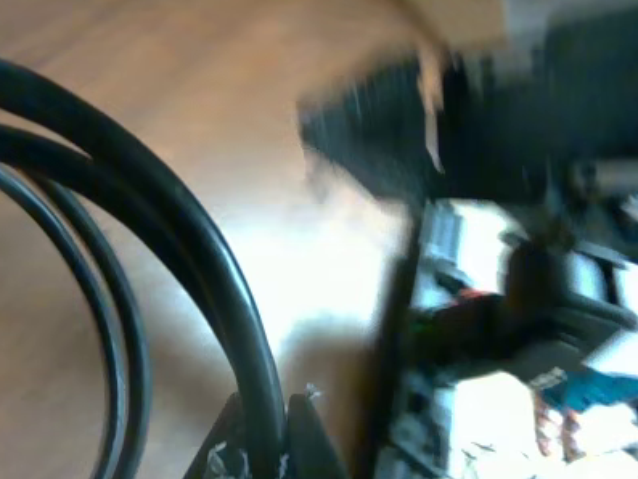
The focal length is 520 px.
Q: Need depth of pixel (498, 182) from the camera. Tell me briefly.
A: Close to 21.1 centimeters.
Q: What's the camera-distance offset of pixel (339, 76) beyond pixel (434, 172)? Tell me briefly.
A: About 33.6 centimeters.
Q: Can you tell how far pixel (74, 357) is from the camera? Tell me briefly.
A: Around 26.4 centimeters.
Q: How much distance separates the camera from pixel (388, 356)? Tell me briefly.
A: I'd estimate 43.9 centimeters.
Q: What's the distance from my viewpoint to pixel (211, 134)? Tell me briefly.
A: I'd estimate 39.3 centimeters.
Q: What depth does the camera see pixel (251, 243) at? Tell me briefly.
A: 37.9 centimeters, roughly.
